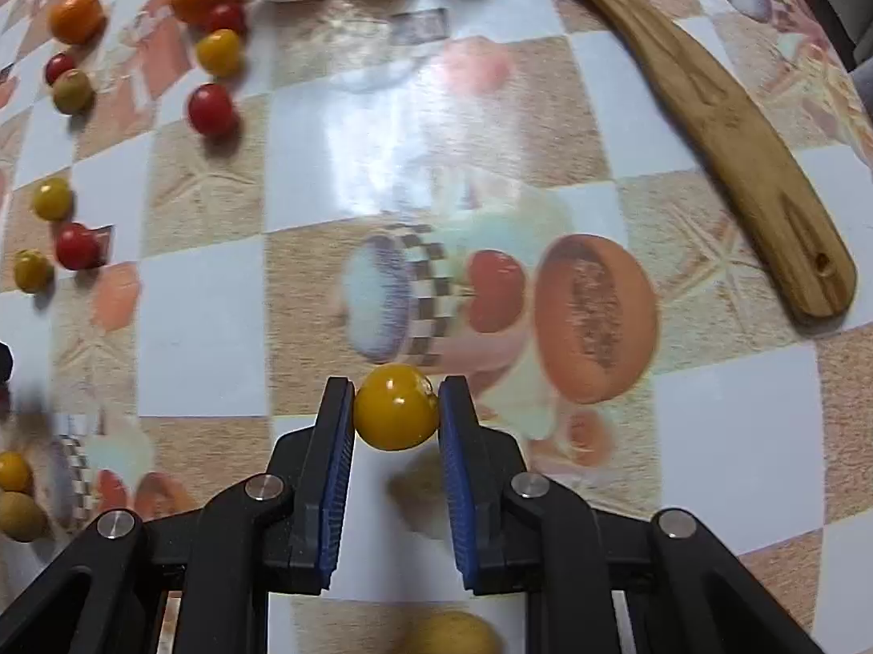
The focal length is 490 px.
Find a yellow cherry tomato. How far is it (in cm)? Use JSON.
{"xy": [396, 408], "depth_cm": 10.6}
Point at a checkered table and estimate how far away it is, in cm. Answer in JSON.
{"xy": [486, 108], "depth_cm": 17.1}
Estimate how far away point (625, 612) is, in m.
0.10
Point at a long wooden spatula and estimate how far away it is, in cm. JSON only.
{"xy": [670, 76], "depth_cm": 14.4}
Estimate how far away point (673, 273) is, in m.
0.14
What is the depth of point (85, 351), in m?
0.19
